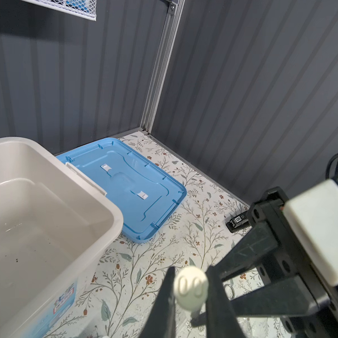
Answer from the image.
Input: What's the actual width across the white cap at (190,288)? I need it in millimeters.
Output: Roughly 14 millimeters.
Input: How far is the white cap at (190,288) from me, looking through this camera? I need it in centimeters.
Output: Its depth is about 8 centimeters.
